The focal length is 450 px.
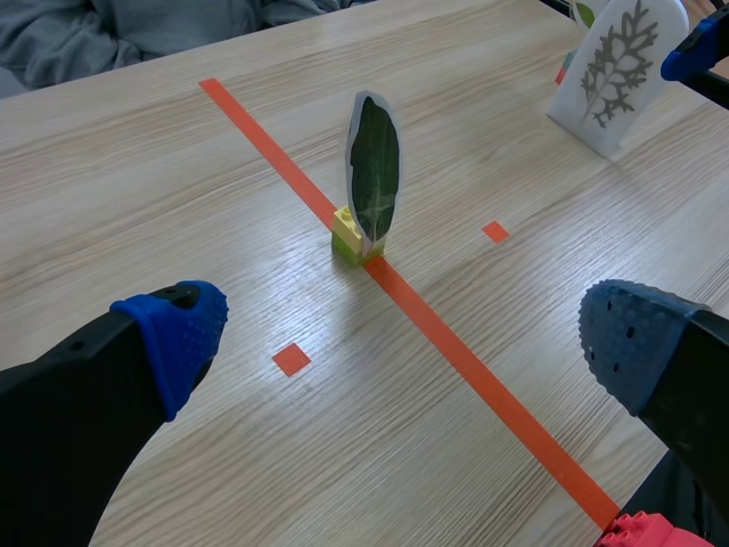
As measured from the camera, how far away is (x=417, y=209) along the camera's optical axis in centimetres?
41.1

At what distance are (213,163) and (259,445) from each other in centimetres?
26.3

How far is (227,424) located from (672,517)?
292mm

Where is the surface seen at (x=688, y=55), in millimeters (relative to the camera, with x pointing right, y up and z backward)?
(191, 136, -264)

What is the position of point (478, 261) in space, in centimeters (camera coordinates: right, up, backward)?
(9.5, 1.9, -38.6)

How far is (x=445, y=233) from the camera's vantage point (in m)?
0.399

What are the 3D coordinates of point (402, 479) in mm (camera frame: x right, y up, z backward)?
(21, -123, -279)

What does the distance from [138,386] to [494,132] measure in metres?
0.483

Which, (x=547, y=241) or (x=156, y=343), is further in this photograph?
(x=547, y=241)

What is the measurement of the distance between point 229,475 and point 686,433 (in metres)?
0.253

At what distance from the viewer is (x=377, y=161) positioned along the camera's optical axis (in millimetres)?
293

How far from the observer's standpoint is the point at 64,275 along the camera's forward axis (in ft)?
1.095

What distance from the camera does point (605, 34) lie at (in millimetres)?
433

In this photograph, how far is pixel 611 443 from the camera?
30.7 cm

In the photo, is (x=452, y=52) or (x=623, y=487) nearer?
(x=623, y=487)

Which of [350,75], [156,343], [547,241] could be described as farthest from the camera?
[350,75]

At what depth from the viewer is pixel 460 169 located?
45.0cm

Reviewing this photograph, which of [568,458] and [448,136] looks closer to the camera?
[568,458]

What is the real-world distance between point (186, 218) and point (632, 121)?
1.447ft

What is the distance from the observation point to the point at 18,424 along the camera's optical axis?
6.0cm

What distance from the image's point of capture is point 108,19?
1.938 feet

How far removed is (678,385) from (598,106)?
1.566ft

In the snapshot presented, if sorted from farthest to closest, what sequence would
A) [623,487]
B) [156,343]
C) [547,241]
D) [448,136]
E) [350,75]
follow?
[350,75]
[448,136]
[547,241]
[623,487]
[156,343]
